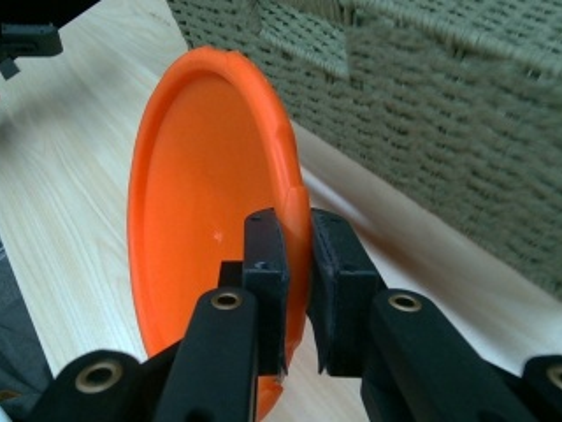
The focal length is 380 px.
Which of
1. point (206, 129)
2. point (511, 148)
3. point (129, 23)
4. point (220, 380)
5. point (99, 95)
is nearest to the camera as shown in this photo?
point (220, 380)

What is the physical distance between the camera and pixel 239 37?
290 mm

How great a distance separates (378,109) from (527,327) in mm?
135

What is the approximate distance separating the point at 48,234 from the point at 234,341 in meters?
0.313

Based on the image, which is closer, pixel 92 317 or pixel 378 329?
pixel 378 329

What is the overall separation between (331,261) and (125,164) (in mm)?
296

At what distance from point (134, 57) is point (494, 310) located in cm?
41.5

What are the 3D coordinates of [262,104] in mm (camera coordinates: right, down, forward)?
(-6, -31, 111)

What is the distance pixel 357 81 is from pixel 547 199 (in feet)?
0.348

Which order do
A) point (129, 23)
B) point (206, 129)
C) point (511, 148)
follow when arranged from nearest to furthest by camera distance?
1. point (511, 148)
2. point (206, 129)
3. point (129, 23)

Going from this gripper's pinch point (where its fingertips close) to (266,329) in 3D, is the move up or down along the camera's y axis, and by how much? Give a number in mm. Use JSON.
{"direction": "down", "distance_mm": 17}

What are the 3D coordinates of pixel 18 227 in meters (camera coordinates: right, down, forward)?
(-0.233, 0.015, 0.321)

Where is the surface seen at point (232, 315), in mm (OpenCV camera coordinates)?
(-8, 18, 66)

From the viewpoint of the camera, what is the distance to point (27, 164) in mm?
365

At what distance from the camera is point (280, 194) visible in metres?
0.095

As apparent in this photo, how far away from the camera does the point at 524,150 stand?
0.159 m

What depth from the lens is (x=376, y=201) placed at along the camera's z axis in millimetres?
255

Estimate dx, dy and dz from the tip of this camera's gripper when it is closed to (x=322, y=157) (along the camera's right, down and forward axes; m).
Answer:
(0.029, -0.046, 0.171)

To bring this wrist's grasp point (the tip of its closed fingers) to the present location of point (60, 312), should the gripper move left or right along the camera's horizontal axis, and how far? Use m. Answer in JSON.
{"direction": "left", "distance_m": 0.161}

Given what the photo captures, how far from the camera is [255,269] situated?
2.94 inches

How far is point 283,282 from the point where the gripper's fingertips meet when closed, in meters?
0.038

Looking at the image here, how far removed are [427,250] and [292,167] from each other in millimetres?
162

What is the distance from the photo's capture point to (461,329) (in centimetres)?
20.5

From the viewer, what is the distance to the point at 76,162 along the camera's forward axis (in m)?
0.349

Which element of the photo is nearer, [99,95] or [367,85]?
[367,85]

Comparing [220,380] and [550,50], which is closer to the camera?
[220,380]

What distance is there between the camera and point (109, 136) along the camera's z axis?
0.356m
